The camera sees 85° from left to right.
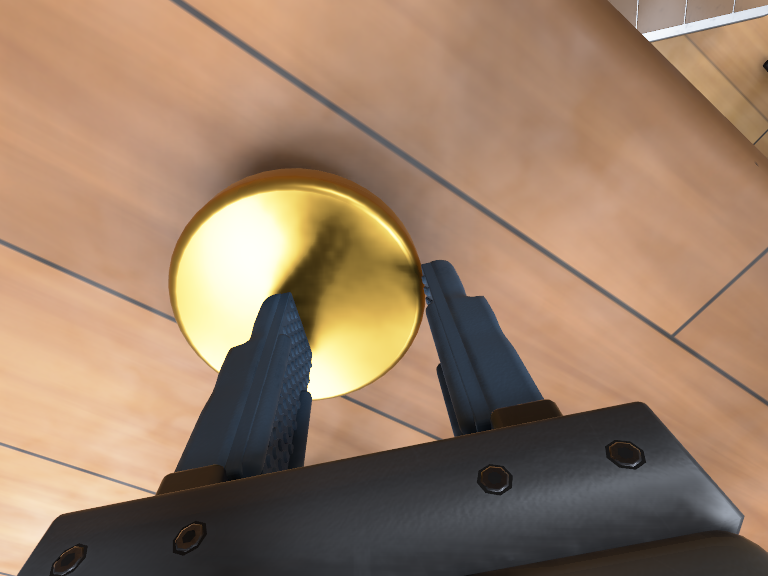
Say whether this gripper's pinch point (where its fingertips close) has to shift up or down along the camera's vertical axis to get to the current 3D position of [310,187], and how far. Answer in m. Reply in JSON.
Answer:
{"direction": "up", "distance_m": 0.040}

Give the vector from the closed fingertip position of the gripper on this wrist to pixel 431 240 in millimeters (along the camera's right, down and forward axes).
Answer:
(28, -29, 34)

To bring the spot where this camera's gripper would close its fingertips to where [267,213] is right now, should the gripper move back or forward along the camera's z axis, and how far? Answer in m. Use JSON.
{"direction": "back", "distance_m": 0.019}

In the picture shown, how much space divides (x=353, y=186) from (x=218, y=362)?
0.083 meters

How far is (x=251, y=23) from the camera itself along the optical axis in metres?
0.146

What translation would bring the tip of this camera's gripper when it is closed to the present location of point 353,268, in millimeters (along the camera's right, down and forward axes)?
(-3, -15, -8)

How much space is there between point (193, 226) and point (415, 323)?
8.3 cm

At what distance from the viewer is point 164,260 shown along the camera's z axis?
7.24 inches

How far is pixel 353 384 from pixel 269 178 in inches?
3.34

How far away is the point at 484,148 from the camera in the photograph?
17.1 cm

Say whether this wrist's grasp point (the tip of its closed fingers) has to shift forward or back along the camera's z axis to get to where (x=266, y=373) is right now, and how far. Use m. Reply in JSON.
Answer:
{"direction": "back", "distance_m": 0.046}

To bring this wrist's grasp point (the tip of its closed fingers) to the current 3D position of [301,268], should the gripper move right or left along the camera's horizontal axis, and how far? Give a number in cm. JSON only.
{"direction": "left", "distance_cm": 2.1}

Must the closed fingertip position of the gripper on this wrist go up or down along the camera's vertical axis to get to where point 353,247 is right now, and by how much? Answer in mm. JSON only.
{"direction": "up", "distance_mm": 22}

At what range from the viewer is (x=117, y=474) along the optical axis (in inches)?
9.48

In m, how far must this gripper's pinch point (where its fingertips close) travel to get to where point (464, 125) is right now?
0.083

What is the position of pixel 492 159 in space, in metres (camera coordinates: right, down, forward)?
(0.045, -0.053, 0.173)

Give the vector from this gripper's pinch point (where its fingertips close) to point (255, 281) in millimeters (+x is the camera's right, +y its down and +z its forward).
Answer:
(-37, -11, -8)

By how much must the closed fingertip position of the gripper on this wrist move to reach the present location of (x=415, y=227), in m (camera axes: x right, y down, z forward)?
(0.021, -0.035, 0.031)

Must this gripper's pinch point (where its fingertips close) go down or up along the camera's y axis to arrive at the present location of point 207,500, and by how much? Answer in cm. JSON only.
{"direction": "down", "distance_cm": 2.4}

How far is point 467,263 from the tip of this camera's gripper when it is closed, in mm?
64
